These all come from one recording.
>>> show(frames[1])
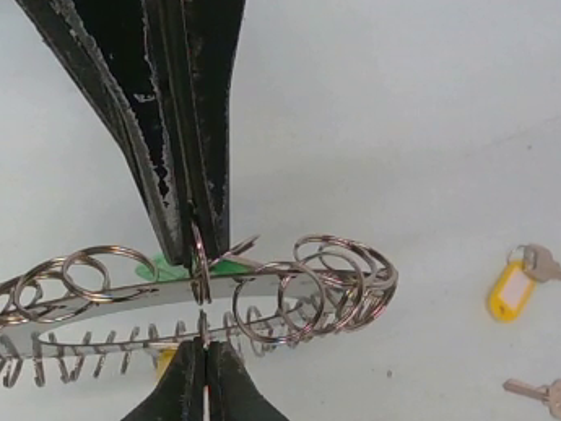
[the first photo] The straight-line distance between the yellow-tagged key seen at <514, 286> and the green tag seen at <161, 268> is 33.5 centimeters.
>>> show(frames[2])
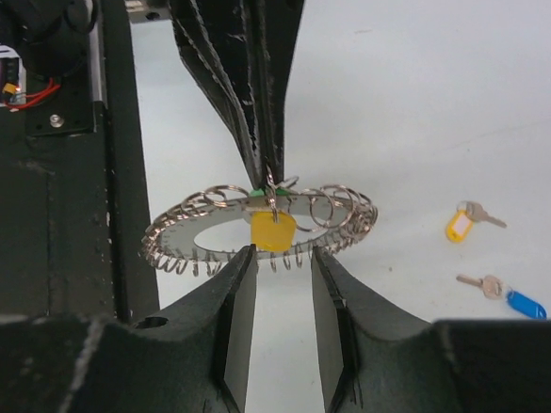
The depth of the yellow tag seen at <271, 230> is 18.0 centimeters.
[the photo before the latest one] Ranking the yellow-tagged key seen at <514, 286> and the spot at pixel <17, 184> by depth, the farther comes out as the yellow-tagged key seen at <514, 286>.
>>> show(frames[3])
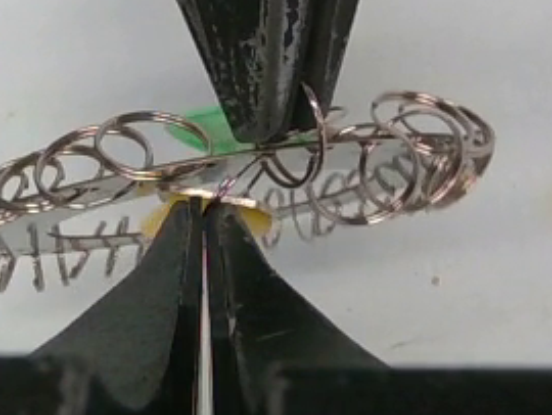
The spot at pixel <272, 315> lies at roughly 9.3 centimeters from the camera.
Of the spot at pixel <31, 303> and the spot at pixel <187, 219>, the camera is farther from the spot at pixel <31, 303>.
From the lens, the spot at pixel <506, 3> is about 43.9 centimeters away.
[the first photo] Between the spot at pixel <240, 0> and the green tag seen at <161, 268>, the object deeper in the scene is the green tag seen at <161, 268>.
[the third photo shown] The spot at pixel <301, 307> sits 9.7 centimeters from the camera.
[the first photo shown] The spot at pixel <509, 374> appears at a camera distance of 41.2 centimeters.
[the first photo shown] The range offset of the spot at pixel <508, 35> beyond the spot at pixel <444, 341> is 9.3 centimeters.
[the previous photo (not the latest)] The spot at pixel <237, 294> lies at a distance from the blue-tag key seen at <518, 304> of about 41.6 centimeters.
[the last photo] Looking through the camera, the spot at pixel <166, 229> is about 12.6 centimeters away.
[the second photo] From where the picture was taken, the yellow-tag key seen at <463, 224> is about 42.4 centimeters away.
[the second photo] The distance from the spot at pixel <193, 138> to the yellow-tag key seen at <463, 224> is 33.4 centimeters.
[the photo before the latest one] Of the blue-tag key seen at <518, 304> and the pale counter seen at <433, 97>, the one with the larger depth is the pale counter.
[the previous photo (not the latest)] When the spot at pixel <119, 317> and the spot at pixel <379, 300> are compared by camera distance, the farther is the spot at pixel <119, 317>.
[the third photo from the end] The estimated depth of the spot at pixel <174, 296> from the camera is 14.9 centimeters.
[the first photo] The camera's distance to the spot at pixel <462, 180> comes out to 45.0 centimeters.
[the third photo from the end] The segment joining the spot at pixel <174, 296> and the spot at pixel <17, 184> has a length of 26.3 centimeters.
